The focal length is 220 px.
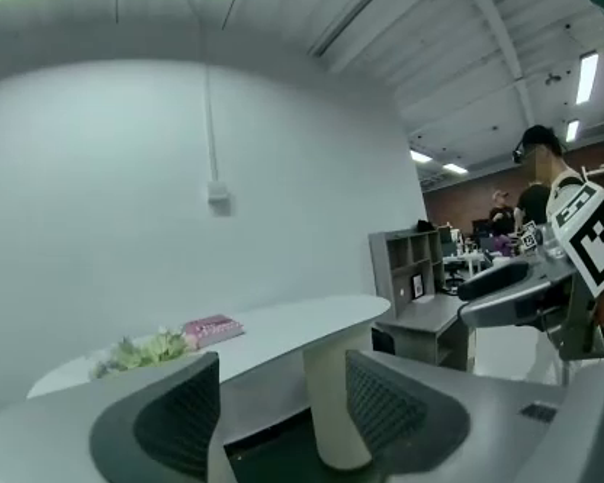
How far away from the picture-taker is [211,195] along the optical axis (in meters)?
0.889

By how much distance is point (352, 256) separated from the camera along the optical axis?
1313 mm

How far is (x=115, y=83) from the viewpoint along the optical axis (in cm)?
67.5

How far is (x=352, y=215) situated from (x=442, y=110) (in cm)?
225.5

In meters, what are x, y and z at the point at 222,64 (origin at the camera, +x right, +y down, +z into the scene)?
(-0.411, -0.984, 0.970)

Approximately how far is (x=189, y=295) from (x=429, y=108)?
3.028 m

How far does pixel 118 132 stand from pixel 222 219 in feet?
1.989

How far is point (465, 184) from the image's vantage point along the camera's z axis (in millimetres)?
4543

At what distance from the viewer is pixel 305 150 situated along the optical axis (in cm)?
120.1

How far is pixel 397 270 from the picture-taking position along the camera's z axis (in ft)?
4.818

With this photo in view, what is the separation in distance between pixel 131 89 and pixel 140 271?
0.849 meters

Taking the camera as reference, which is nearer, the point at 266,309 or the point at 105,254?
the point at 105,254

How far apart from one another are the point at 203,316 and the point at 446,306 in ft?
5.333

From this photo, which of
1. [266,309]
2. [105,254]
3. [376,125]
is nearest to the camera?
[105,254]

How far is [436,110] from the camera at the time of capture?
229.4cm

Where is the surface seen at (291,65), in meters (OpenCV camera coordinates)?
(-0.048, -1.156, 1.223)

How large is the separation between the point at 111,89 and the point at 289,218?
1079mm

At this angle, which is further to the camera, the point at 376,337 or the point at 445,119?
the point at 445,119

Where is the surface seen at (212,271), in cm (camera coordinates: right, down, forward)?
(-37.6, 12.9, 87.0)

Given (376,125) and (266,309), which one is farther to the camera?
(376,125)

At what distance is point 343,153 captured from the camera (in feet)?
4.487

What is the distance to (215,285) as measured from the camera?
0.872m

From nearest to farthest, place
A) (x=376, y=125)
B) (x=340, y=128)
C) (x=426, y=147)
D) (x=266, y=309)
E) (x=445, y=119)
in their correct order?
1. (x=266, y=309)
2. (x=340, y=128)
3. (x=376, y=125)
4. (x=445, y=119)
5. (x=426, y=147)
